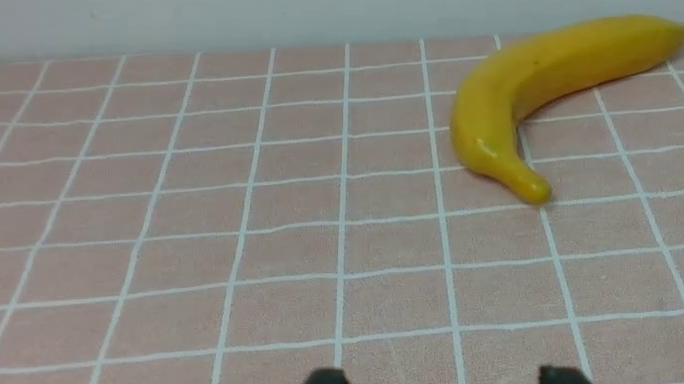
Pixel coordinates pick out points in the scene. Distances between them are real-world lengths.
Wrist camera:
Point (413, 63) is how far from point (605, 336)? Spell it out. Twenty-four centimetres.
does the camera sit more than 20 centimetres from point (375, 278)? Yes.
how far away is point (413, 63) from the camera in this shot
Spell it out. Fifty-two centimetres.
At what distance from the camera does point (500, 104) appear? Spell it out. Forty-three centimetres.
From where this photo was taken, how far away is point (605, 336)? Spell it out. Thirty-three centimetres.
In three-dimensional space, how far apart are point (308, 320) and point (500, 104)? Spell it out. Fifteen centimetres.
